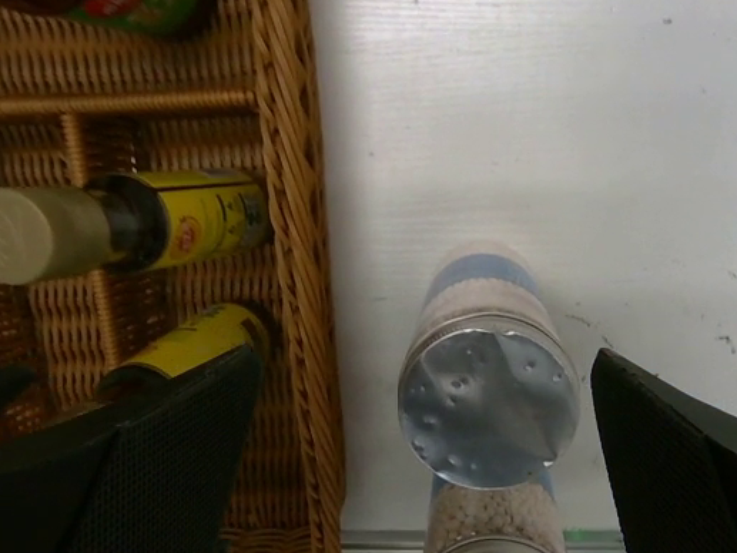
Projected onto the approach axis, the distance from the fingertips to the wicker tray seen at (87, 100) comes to 136 millimetres.
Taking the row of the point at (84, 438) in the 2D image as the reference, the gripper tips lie above it.
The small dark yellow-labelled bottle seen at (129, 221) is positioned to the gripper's left.
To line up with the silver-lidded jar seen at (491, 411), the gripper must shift right.
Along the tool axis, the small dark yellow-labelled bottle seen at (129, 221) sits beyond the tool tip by 55 millimetres.
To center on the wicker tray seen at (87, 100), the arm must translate left.
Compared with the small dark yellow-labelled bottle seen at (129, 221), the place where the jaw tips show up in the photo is lower.
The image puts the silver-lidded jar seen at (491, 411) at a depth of 173 millimetres.
